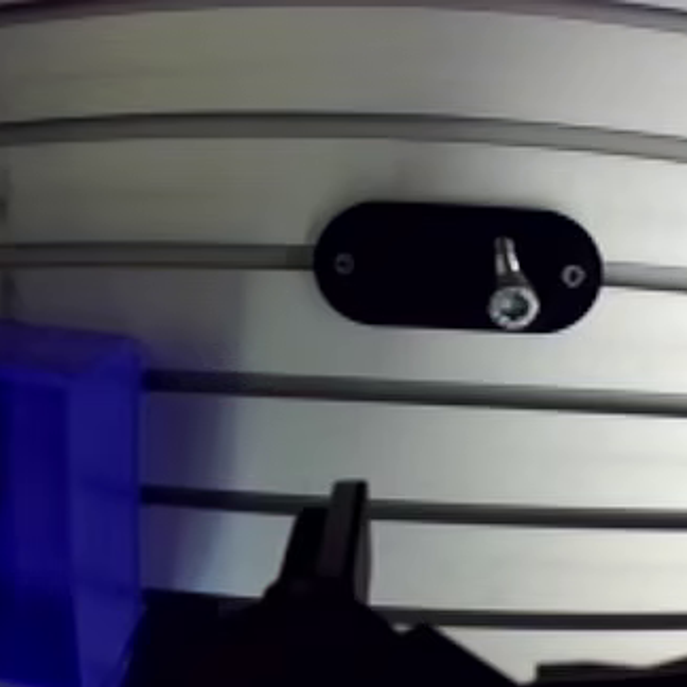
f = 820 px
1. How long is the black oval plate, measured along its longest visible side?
4.1 inches.
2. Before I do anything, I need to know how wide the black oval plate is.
1.8 inches.
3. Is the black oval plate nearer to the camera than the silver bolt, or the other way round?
The silver bolt.
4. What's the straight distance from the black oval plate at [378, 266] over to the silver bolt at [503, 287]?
2.3 inches.
